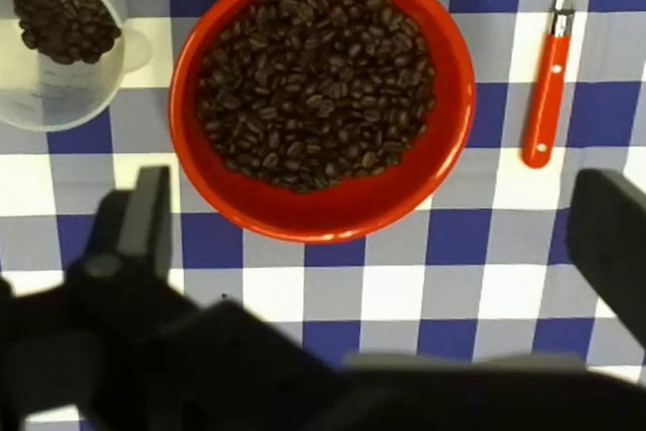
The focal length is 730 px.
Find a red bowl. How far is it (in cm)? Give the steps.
Pixel: (457, 50)
Opposite edges: (168, 101), (474, 101)
Apparent span = 474 - 168 = 306 px
True span: about 16.3 cm
Depth = focal length * true span / apparent span = 730 * 16.3 / 306 = 38.9 cm
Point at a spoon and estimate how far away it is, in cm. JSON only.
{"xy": [550, 96], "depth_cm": 44.0}
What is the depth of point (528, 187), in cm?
46.8
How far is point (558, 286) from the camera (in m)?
0.50
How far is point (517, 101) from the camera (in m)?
0.45
